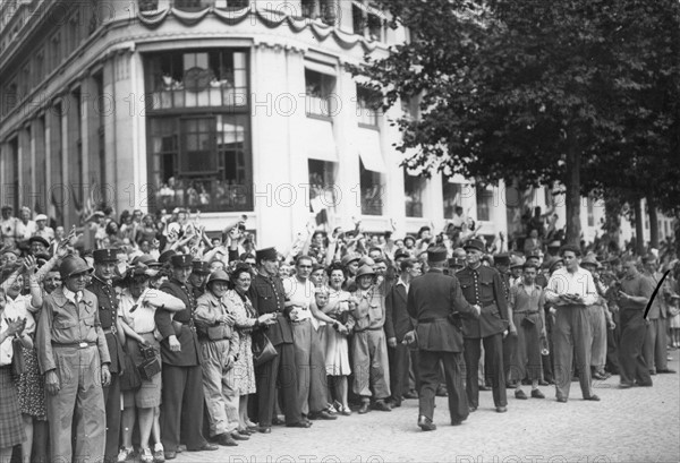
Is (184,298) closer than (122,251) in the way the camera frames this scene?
Yes

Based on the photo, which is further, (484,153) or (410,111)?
(410,111)

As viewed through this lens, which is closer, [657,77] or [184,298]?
[184,298]

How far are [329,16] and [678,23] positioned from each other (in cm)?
1429

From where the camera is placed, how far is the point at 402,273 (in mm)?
13195

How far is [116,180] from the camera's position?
97.2 feet

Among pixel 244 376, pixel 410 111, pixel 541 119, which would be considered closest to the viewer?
pixel 244 376

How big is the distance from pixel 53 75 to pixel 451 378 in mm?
29432

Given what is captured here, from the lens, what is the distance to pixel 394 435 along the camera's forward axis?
1023 centimetres

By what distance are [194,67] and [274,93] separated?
2626mm

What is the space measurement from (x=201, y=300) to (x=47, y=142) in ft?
99.6

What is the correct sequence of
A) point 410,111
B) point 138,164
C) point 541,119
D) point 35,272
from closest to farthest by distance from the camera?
point 35,272
point 541,119
point 138,164
point 410,111

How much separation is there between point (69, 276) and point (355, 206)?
23543 mm

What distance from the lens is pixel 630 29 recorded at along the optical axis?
1856cm

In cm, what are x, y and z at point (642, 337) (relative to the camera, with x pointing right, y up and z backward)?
(463, -163, -1419)

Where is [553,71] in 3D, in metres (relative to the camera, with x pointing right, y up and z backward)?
(4.30, 3.22, -18.66)

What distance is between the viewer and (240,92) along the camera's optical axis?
29.0 m

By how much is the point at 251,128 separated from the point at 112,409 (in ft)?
67.5

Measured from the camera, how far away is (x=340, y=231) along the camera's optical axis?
20.3m

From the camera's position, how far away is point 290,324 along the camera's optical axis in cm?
1135

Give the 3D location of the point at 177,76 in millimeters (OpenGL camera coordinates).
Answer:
(-5112, 4881, -29109)

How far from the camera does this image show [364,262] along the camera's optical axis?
12.8m

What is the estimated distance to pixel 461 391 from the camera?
35.6ft
